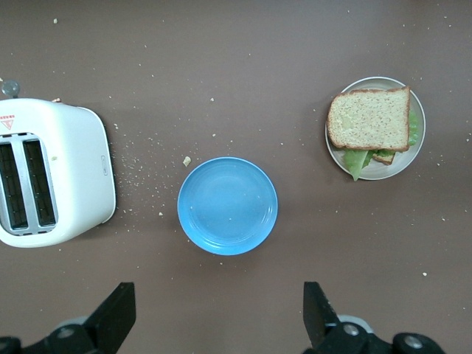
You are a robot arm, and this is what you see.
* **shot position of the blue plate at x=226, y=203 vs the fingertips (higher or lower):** Higher
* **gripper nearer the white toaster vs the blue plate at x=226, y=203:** The white toaster
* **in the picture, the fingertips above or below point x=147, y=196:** Below
